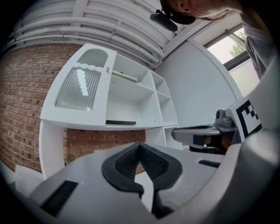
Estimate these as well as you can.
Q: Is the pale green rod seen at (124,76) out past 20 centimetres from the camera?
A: Yes
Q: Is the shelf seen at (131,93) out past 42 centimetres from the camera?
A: Yes
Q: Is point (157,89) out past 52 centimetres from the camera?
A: Yes
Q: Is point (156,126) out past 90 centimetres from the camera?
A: No
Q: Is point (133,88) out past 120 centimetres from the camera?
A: No
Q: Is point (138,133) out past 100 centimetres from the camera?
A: No
